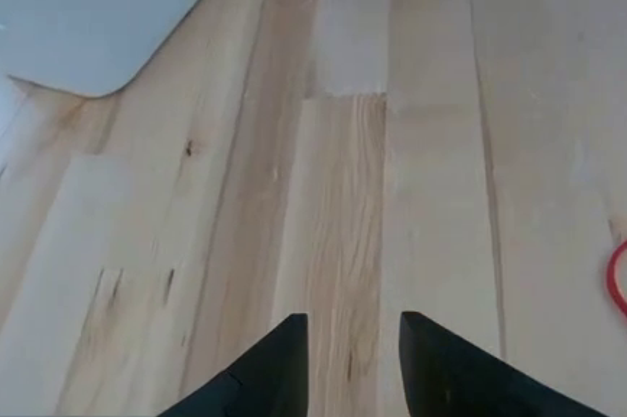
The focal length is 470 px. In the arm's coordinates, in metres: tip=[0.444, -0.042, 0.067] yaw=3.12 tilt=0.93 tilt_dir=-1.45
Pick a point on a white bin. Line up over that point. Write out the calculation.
White bin: pixel (72, 39)
Spot straight below the gripper: (380, 407)
Offset right in the image ≈ -0.148 m
Offset up in the image ≈ 0.188 m
Image right, in the arm's axes = (cos(yaw), sin(yaw)) = (cos(3.12), sin(3.12)) = (-1.000, 0.022)
Image up, in the arm's axes = (-sin(yaw), cos(yaw)) = (-0.022, -1.000)
Move = offset right × image right + offset up × image up = -0.148 × (-1.000, 0.022) + 0.188 × (-0.022, -1.000) = (0.144, -0.191) m
Target = tip + move = (0.444, -0.042) + (0.144, -0.191) = (0.588, -0.233) m
Length of the move = √(0.144² + (-0.191)²) = 0.239 m
Lined up to begin with (within 0.02 m)? 0.239 ≥ 0.02, so no
